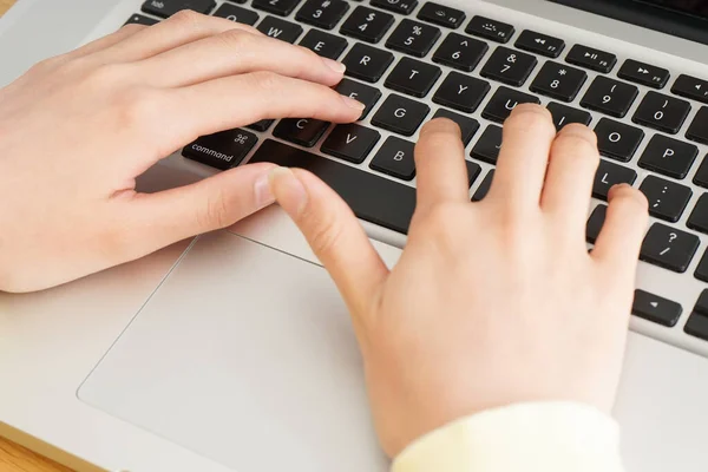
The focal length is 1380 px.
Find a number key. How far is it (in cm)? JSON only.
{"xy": [509, 66], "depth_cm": 51.2}
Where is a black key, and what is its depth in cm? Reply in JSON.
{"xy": [351, 185], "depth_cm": 48.6}
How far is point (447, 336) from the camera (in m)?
0.413
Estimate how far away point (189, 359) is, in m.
0.447
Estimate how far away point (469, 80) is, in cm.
50.9
